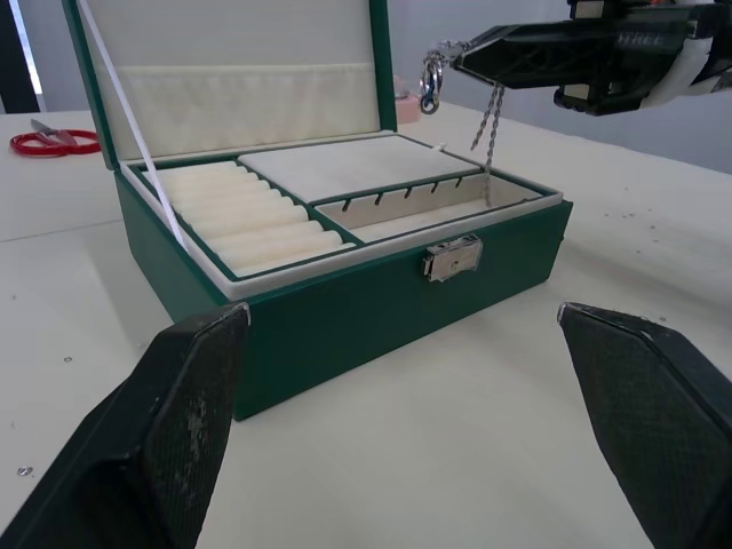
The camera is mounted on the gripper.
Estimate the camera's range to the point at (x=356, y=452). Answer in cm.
17.5
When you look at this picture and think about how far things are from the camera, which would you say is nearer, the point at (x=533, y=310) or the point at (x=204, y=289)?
point at (x=204, y=289)
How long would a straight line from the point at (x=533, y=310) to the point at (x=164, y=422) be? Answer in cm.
24.9
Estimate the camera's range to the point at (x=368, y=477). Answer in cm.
16.5
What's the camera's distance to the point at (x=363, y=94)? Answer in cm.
39.0
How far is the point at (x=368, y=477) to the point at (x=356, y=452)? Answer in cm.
1.2
